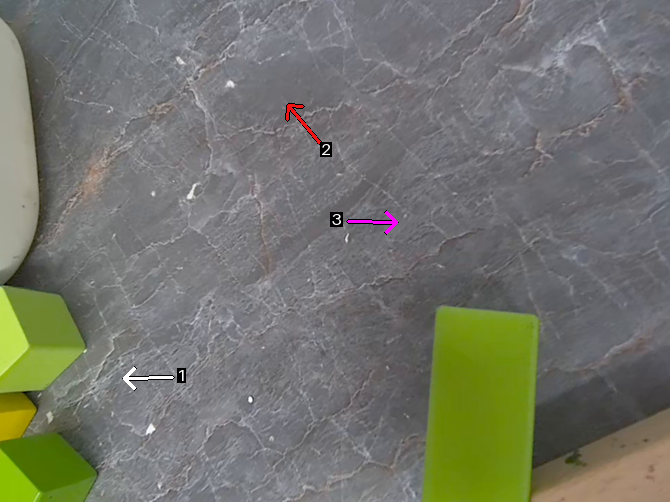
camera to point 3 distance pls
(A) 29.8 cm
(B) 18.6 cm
B
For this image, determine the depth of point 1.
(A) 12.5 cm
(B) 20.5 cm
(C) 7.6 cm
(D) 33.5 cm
B
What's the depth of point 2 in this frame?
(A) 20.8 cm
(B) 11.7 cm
A
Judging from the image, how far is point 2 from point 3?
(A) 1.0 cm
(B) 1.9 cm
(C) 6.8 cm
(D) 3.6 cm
C
